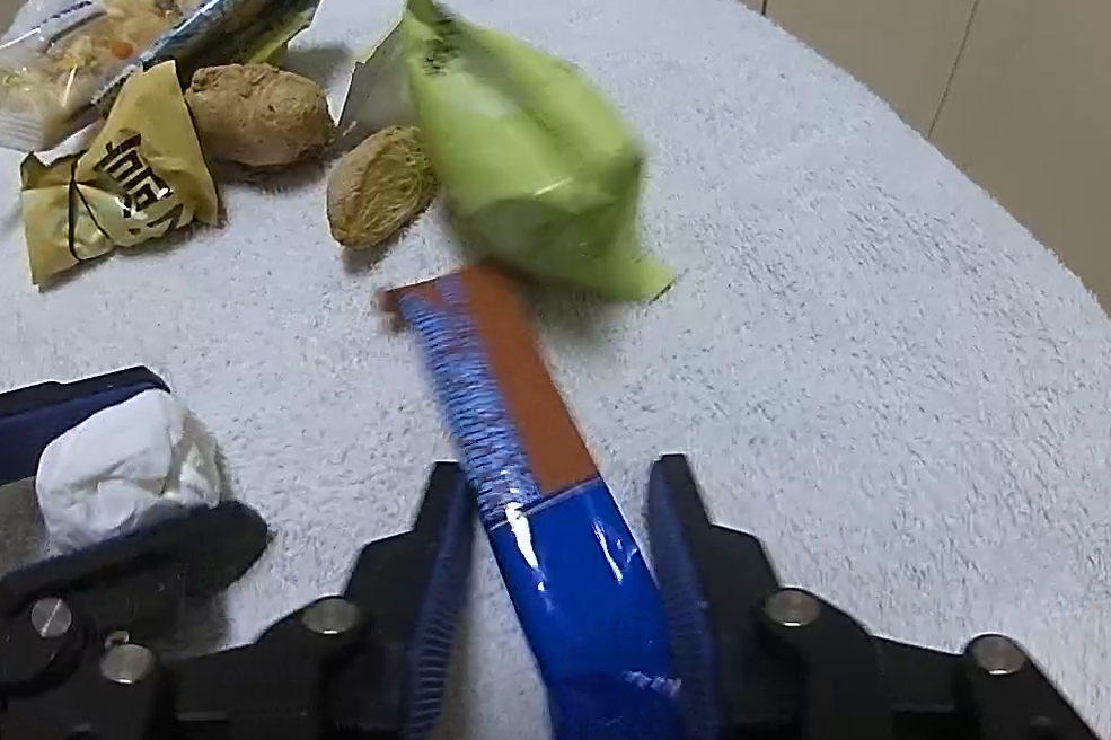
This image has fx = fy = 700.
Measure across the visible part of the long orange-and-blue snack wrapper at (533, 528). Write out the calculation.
Physical size ≈ 2.2 cm
Opposite edges: (491, 544), (612, 499)
Size in pixels = √((612 − 491)² + (544 − 499)²) = 129 px
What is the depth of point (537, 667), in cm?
10.3
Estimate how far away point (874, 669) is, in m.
0.068
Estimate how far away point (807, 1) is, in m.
0.920
